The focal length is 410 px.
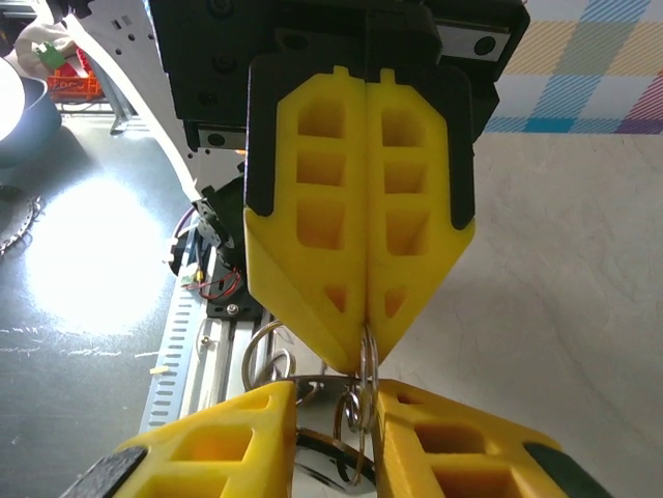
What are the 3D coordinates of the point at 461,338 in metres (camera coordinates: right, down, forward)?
(0.166, 0.108, 0.499)

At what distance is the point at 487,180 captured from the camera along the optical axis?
25.40 inches

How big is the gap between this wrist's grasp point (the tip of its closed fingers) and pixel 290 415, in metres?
0.013

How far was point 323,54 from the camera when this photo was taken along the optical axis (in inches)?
3.74

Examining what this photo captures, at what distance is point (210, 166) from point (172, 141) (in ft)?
0.143

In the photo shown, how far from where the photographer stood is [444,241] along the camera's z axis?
89 millimetres

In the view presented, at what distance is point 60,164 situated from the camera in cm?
66.0

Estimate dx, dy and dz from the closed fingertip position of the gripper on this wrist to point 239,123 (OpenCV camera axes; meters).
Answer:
(-0.029, -0.075, 0.034)

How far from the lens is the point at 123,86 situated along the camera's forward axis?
385 mm

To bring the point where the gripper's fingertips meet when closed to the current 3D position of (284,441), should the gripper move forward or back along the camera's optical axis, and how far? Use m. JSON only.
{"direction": "back", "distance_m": 0.019}

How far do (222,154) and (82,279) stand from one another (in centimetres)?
28.5

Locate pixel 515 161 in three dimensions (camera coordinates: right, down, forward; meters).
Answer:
(0.311, -0.147, 0.667)

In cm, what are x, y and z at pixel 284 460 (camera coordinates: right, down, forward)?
(-0.8, 3.8, 7.4)

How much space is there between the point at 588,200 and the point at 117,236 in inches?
27.89

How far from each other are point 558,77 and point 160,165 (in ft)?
2.227

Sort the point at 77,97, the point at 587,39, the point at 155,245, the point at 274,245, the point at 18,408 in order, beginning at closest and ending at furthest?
the point at 274,245 → the point at 18,408 → the point at 155,245 → the point at 587,39 → the point at 77,97

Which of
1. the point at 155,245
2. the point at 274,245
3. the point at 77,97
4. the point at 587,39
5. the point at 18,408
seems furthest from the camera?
the point at 77,97

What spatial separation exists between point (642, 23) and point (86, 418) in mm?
918

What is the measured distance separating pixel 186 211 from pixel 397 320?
572 millimetres

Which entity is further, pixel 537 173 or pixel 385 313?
pixel 537 173

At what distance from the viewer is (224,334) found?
0.501 m

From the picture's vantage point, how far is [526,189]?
0.634 m

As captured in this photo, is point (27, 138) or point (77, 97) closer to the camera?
point (27, 138)

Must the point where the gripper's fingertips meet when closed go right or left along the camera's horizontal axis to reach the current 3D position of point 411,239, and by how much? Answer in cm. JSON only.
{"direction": "right", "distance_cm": 1.8}

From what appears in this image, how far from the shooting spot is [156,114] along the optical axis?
0.389 meters

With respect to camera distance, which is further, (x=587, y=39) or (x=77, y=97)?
(x=77, y=97)

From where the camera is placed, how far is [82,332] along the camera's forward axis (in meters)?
0.501
